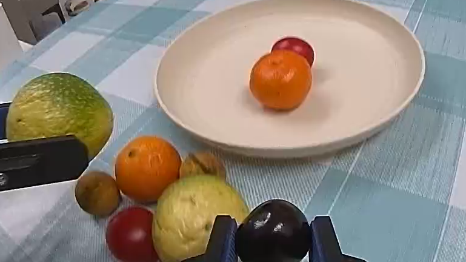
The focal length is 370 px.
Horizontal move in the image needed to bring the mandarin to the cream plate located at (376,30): right.
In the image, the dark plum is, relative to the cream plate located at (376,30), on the left.
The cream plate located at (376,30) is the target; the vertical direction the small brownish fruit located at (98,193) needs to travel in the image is up.
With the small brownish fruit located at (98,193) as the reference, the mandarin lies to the right in the picture.
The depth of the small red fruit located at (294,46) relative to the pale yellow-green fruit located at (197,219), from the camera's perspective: farther.
